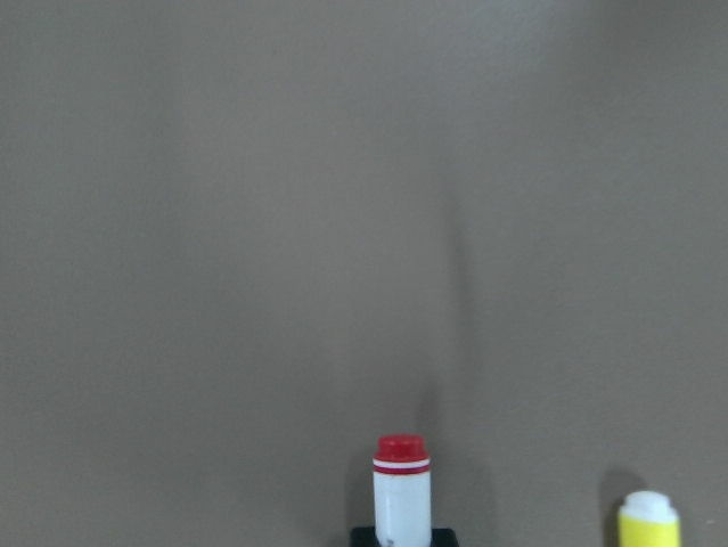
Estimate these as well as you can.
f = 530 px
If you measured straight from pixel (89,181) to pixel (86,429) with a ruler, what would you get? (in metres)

Taking depth into account, pixel (89,181) and pixel (86,429) are 0.077 metres apart.

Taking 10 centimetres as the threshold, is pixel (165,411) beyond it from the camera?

yes

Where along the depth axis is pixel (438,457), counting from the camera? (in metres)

Looking through the camera, pixel (438,457) is about 0.155 metres away.

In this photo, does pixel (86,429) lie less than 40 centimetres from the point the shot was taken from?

yes

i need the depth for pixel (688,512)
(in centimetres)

Pixel (688,512) is at a depth of 15.1 centimetres.

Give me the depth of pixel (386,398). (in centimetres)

In camera coordinates, pixel (386,398) has a depth of 15.7 centimetres.

